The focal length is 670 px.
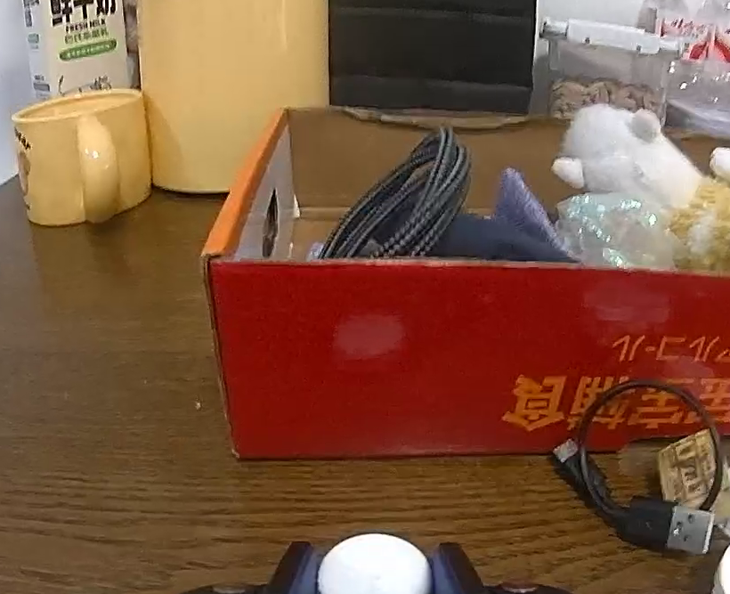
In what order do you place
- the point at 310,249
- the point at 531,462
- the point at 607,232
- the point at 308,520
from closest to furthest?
1. the point at 308,520
2. the point at 531,462
3. the point at 607,232
4. the point at 310,249

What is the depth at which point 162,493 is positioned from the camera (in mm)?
197

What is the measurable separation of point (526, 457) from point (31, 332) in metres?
0.231

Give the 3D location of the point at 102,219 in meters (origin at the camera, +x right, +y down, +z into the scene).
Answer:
(-0.165, -0.053, 0.398)

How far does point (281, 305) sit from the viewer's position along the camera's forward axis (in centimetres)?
18.2

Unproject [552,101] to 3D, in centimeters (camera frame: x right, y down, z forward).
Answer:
(16.1, -17.5, 55.1)

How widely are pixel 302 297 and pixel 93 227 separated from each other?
0.287 meters

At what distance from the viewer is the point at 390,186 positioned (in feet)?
0.913

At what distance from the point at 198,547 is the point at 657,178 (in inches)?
9.71

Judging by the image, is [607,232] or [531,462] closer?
[531,462]

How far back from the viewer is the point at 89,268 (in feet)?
1.165

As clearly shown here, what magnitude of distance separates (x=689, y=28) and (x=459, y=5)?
24.1cm

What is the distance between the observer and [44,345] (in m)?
0.281

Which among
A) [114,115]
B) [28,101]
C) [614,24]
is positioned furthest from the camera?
[28,101]

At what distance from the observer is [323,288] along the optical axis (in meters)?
0.179

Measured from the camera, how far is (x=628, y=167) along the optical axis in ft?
0.937

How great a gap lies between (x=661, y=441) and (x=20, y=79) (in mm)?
755

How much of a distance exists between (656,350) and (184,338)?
192 millimetres

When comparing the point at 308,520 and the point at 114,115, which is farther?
the point at 114,115

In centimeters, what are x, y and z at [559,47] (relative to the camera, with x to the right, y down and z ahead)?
(16.1, -21.6, 52.2)

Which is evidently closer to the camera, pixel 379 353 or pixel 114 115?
pixel 379 353

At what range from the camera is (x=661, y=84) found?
517mm

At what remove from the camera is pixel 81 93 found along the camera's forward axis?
0.511 meters
